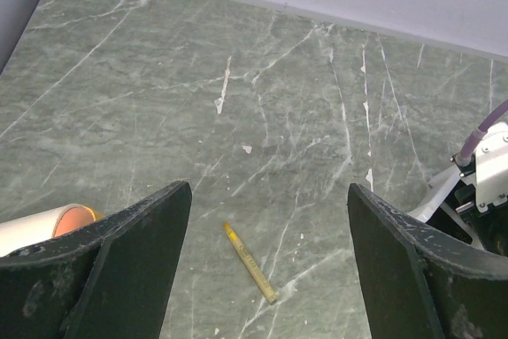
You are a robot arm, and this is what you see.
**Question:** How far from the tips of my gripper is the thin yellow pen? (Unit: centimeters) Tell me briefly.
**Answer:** Something like 28 cm.

